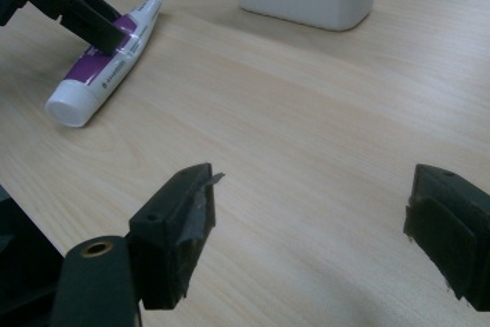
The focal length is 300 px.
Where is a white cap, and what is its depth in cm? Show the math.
Location: (72, 106)
Endpoints: (59, 120), (86, 86)
Size in pixels = √((86 - 59)² + (120 - 86)²) = 43 px
True size ≈ 3.2 cm
Depth = focal length × true size / size in pixels = 300 × 3.2 / 43 = 22.3 cm
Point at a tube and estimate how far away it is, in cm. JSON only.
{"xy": [100, 69], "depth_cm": 23.8}
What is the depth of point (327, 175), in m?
0.186
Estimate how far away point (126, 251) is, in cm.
6.3
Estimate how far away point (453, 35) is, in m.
0.270
